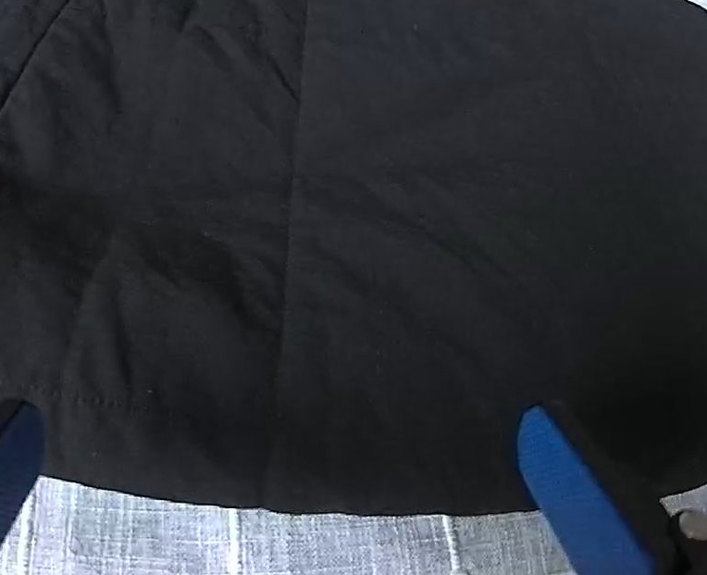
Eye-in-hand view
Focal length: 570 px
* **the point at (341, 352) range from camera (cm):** 17
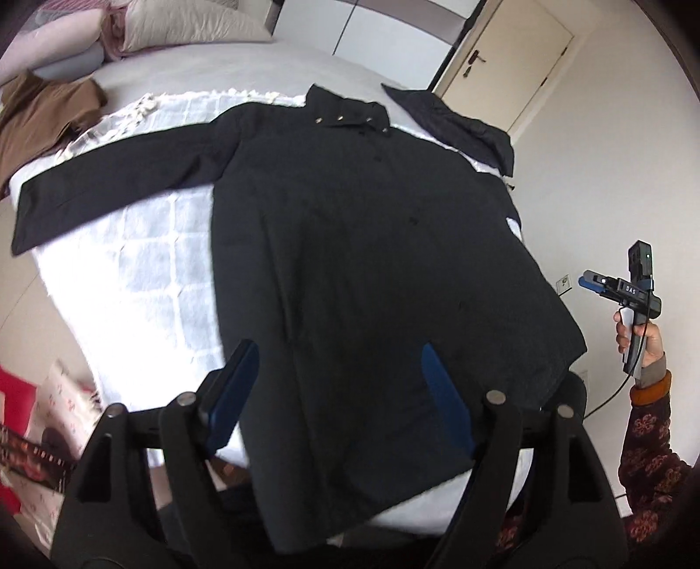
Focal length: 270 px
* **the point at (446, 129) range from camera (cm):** 74
